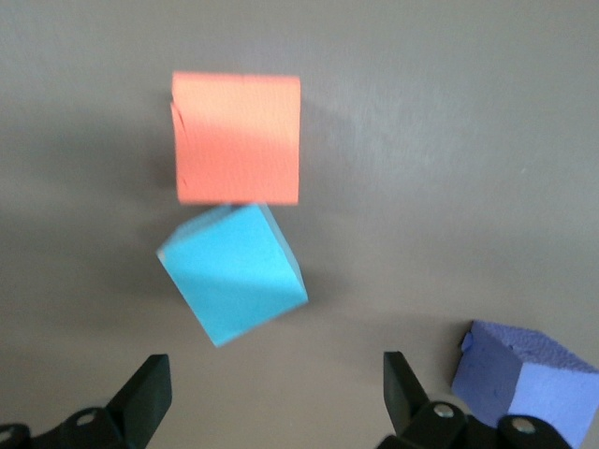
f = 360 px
Give the two-axis move, ignoring depth, that centers the gripper on the orange-red cube located at x=239, y=151. (Unit: centimetres) Use a full sentence.
Answer: The horizontal and vertical correction to target the orange-red cube located at x=239, y=151 is 1.9 centimeters left and 9.4 centimeters up.
Give the two-axis move, ignoring depth, that centers the gripper on the purple cube located at x=523, y=383. (Unit: centimetres) Use a full sentence.
Answer: The horizontal and vertical correction to target the purple cube located at x=523, y=383 is 14.8 centimeters right and 4.4 centimeters down.
Give the two-axis move, ignoring depth, that centers the gripper on the light blue cube located at x=232, y=271. (Unit: centimetres) Use a full sentence.
Answer: The horizontal and vertical correction to target the light blue cube located at x=232, y=271 is 2.5 centimeters left and 3.2 centimeters up.
How far does the arm still need to advance before the fingertips are even with the orange-red cube located at x=239, y=151 (centimetres)? Use a full sentence.
Answer: The axial distance from the jaws to the orange-red cube located at x=239, y=151 is 2.2 centimeters.
